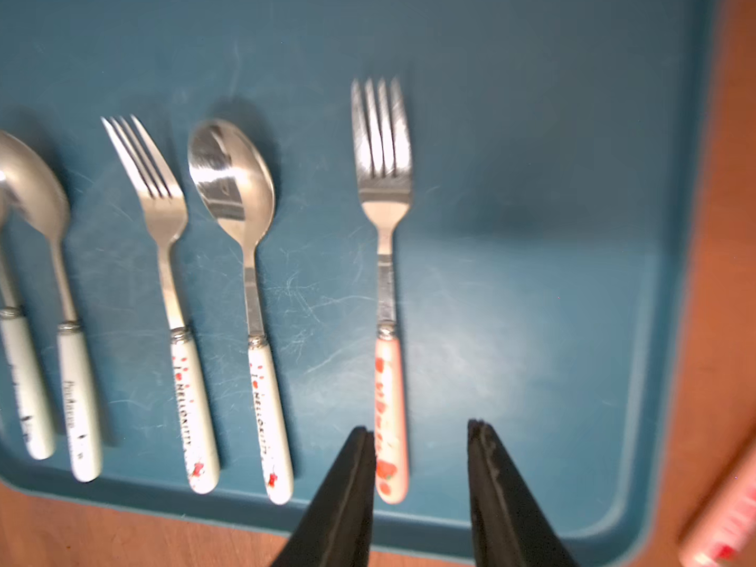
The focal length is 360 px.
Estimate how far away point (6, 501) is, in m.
0.224
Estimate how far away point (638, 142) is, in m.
0.143
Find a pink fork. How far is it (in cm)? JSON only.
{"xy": [385, 242], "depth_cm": 16.0}
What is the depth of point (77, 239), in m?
0.182
